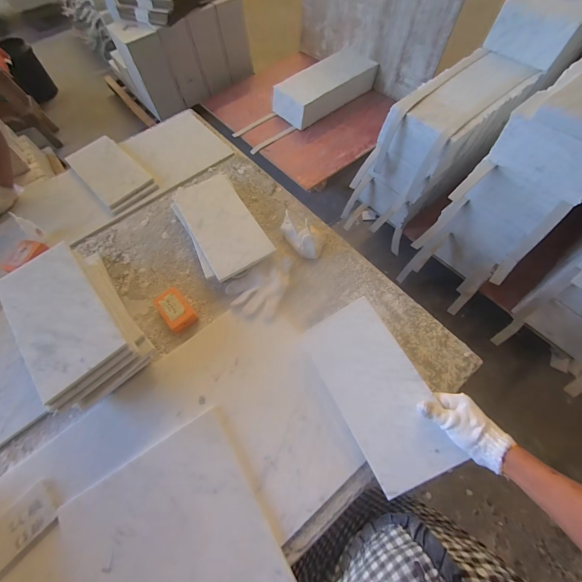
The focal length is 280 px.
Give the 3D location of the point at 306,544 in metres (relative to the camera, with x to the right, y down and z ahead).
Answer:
(0.024, 0.416, 0.465)

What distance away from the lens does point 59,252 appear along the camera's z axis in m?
0.570

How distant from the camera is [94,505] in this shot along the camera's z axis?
47.6 centimetres

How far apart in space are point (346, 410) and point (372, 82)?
86.66 inches

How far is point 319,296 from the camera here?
648 mm

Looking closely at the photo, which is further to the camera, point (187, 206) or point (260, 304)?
point (187, 206)

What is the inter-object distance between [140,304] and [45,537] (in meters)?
0.444

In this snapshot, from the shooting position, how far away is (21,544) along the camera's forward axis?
0.468 metres

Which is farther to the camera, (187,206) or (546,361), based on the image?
(546,361)

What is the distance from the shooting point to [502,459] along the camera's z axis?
0.397 metres

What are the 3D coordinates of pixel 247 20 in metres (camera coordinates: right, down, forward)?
(-0.325, -1.985, 2.060)

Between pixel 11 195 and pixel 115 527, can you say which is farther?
pixel 11 195

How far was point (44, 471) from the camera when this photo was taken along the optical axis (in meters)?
0.524

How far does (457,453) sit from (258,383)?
352 mm

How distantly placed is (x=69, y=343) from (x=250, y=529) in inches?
17.30

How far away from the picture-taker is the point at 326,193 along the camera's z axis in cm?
168.0

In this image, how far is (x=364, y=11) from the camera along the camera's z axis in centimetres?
181.3

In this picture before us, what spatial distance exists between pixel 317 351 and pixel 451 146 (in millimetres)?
1072

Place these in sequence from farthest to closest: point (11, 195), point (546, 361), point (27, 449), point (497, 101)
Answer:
point (546, 361), point (497, 101), point (11, 195), point (27, 449)

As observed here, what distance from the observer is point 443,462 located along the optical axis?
444mm

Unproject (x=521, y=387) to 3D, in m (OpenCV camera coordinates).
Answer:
(1.084, 0.453, 1.341)

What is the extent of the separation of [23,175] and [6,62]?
0.689 metres

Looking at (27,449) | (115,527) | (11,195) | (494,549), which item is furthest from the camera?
(494,549)
